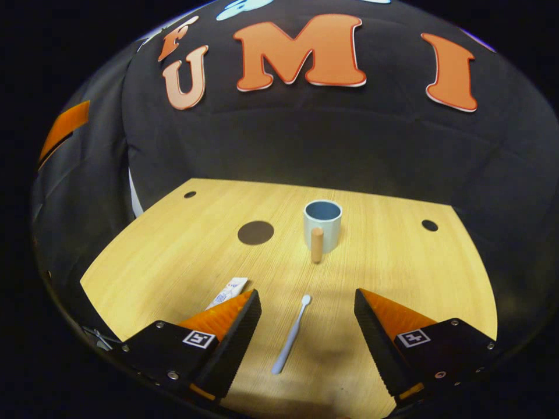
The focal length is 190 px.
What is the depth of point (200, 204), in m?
0.552
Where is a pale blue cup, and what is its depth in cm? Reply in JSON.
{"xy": [322, 224], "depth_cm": 32.9}
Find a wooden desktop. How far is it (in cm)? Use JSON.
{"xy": [408, 267], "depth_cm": 32.7}
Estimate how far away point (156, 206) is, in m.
0.546
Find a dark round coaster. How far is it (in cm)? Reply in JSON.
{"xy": [255, 232], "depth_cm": 43.4}
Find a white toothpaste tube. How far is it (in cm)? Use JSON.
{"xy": [227, 292], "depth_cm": 26.2}
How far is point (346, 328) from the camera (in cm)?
22.9
